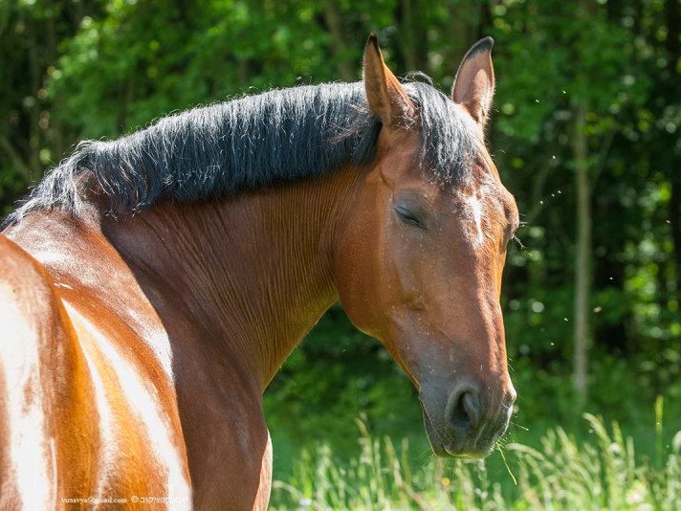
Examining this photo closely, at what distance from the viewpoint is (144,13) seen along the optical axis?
19254mm

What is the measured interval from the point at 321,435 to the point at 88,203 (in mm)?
13811

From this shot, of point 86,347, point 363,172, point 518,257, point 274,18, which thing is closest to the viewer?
point 86,347

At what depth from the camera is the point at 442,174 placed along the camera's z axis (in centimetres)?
429

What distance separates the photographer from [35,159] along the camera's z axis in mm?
24382

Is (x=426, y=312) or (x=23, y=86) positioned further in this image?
(x=23, y=86)

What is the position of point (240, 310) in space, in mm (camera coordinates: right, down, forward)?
(-349, 192, 4915)

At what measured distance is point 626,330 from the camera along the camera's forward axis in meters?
25.7

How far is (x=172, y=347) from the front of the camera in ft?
13.3

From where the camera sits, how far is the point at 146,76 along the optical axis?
1997cm

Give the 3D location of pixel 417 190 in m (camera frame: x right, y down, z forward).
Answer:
(0.23, -0.20, 4.29)

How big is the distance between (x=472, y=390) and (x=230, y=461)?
704mm

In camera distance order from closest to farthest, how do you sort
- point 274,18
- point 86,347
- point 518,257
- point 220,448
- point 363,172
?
point 86,347, point 220,448, point 363,172, point 274,18, point 518,257

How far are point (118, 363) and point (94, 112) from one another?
15.7 metres

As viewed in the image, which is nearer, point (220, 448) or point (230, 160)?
point (220, 448)

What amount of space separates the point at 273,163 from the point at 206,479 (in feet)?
4.47

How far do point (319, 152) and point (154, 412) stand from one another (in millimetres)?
1543

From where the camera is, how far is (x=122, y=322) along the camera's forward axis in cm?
387

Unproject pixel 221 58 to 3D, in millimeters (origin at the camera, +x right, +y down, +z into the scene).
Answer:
(-1531, -2528, 18096)

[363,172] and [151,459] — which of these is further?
[363,172]

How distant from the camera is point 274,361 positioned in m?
5.23

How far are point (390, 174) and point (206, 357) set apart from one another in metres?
0.83

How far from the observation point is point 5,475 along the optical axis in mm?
2624
